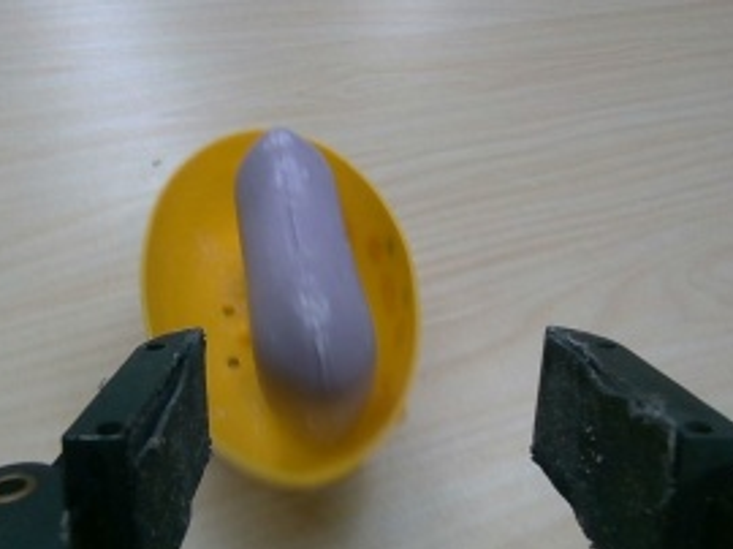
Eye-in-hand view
**Does the purple soap bar fit in 5cm of space side to side?
[a] Yes [b] No**
a

**Please compute the straight-line distance between the yellow dish seen at (x=191, y=256) and the purple soap bar seen at (x=310, y=324).
[a] 6.7cm [b] 1.3cm [c] 3.9cm [d] 2.3cm**
a

**Which of the yellow dish and the purple soap bar is at the front, depth-wise?
[a] the yellow dish [b] the purple soap bar**
b

